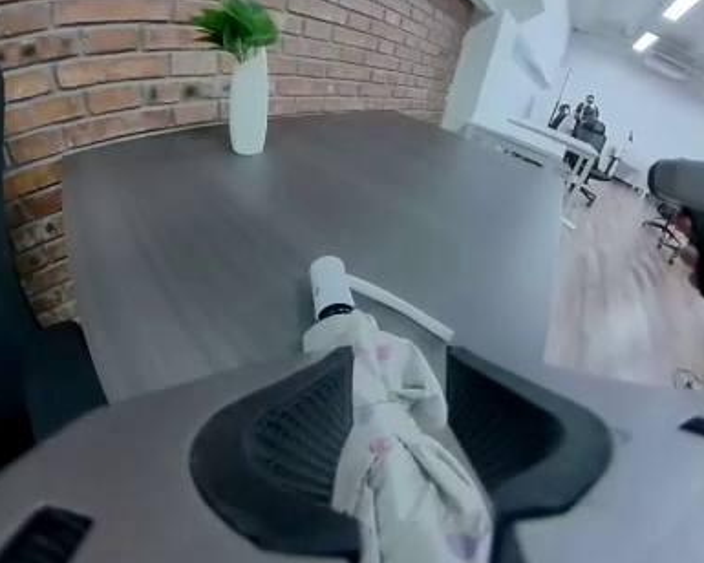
The camera depth at the point at x=618, y=21 is 193 cm.
In the depth comparison of the folded umbrella near x=401, y=468 and the point at x=414, y=121, the closer one is the folded umbrella near x=401, y=468.
Seen from the camera, the point at x=216, y=119 lies at a depth of 62 cm.
Seen from the camera, the point at x=368, y=362 lies at a depth of 18 cm.
Depth comparison of the point at x=170, y=72 and the point at x=490, y=159: the farther is the point at x=490, y=159.
Going straight from the folded umbrella near x=401, y=468 to the point at x=414, y=121 covers 114 cm.
From the viewpoint of this photo, the point at x=357, y=72 is 83 cm away.
